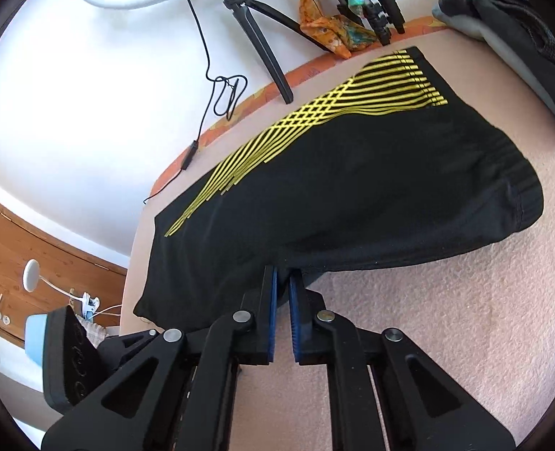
Q: The surface at (249,389) is how far from the surface at (382,156), in centimeters? Reply in plain English.
A: In the real scene, the surface at (382,156) and the surface at (249,389) are separated by 21 centimetres, point to point.
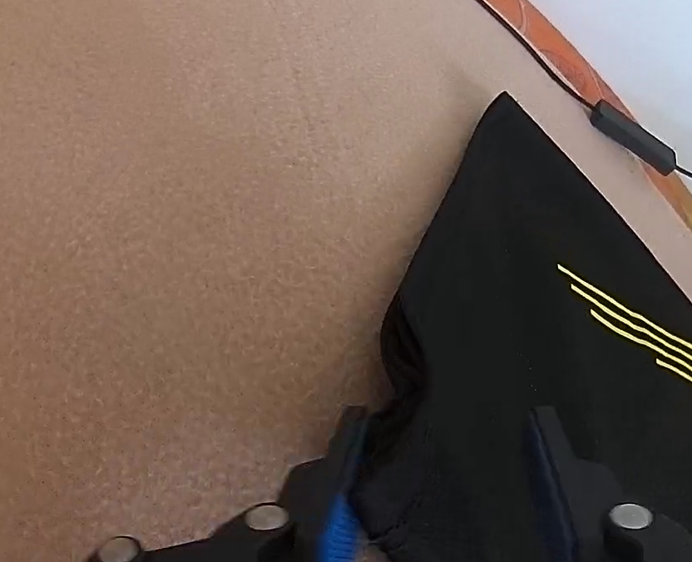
Q: The surface at (56,287) is how far from the surface at (79,410), in centimeters? Reply in plain English.
A: In the real scene, the surface at (79,410) and the surface at (56,287) are separated by 3 centimetres, point to point.
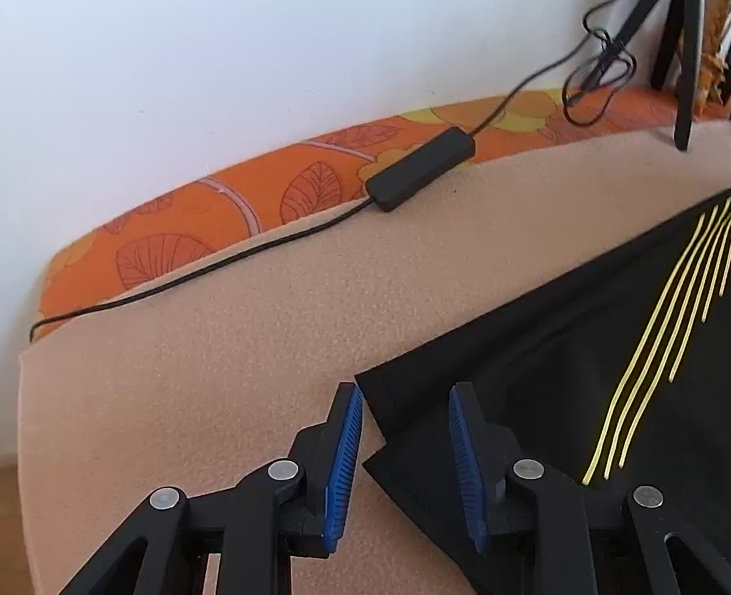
Q: The surface at (262,240) is how far from the surface at (99,454), in centimeters? Reply in plain English.
A: In the real scene, the surface at (99,454) and the surface at (262,240) are separated by 15 centimetres, point to point.
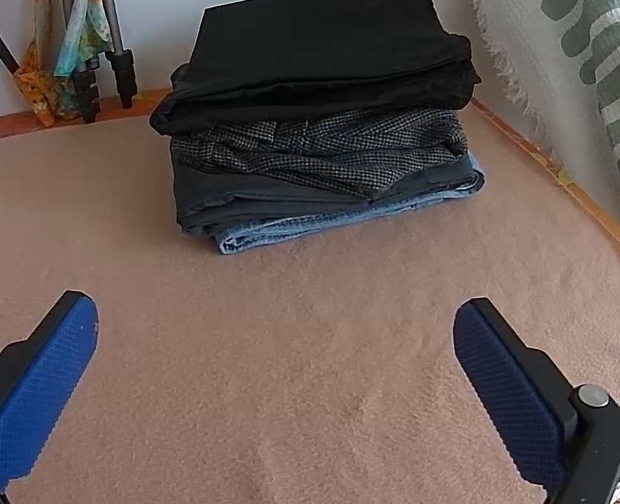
Q: The surface at (138,54) is how far from the surface at (563,328), in centimeters? Reply in plain English.
A: In the real scene, the surface at (563,328) and the surface at (138,54) are separated by 56 centimetres, point to point.
